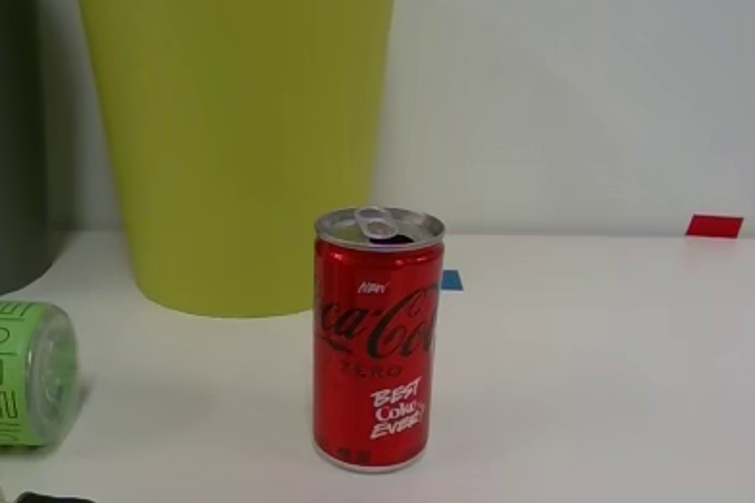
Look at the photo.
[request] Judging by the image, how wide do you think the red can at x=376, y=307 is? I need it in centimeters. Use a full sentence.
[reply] Measured across, the red can at x=376, y=307 comes to 4.8cm.
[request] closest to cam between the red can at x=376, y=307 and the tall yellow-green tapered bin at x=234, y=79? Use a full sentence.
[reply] Of the two, the red can at x=376, y=307 and the tall yellow-green tapered bin at x=234, y=79, the one nearest the camera is the red can.
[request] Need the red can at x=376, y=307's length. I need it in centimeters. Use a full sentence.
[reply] Judging from the image, the red can at x=376, y=307 is about 11.1cm long.
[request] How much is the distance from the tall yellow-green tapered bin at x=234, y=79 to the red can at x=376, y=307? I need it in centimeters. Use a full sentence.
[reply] Measured in 3D, the distance from the tall yellow-green tapered bin at x=234, y=79 to the red can at x=376, y=307 is 18.0cm.
